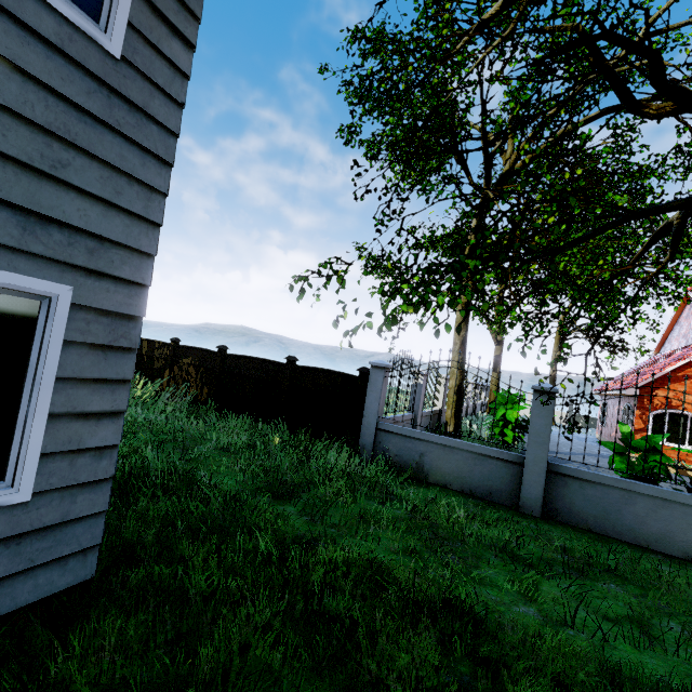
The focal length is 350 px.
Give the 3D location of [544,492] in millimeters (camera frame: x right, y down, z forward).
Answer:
(3539, 2613, 6172)

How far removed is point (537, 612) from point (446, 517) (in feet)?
5.61

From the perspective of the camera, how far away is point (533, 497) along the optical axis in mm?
6129

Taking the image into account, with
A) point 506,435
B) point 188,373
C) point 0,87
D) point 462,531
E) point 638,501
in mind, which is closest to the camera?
point 0,87

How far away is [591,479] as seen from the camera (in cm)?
586

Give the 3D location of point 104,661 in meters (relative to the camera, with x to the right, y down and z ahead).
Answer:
(-1.47, 1.91, 2.10)

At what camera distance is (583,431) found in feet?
91.1

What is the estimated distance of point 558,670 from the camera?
2691 mm

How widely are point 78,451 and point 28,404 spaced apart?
0.47m

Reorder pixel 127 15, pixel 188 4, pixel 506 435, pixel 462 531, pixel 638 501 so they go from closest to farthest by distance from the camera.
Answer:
pixel 127 15 → pixel 188 4 → pixel 462 531 → pixel 638 501 → pixel 506 435

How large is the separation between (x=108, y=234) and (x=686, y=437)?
71.2 feet

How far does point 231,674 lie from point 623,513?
6358 millimetres

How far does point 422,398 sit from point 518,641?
320 inches

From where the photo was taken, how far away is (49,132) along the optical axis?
211cm

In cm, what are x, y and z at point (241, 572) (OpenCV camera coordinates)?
(-94, 203, 311)

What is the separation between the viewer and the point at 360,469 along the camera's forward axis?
22.5 feet

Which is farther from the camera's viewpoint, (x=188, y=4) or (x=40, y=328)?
(x=188, y=4)

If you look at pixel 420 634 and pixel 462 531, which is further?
pixel 462 531

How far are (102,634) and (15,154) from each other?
10.0 ft

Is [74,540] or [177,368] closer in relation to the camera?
[74,540]

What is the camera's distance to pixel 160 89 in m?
2.66

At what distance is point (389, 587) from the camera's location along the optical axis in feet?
10.2

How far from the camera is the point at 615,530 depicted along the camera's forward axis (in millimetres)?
5652
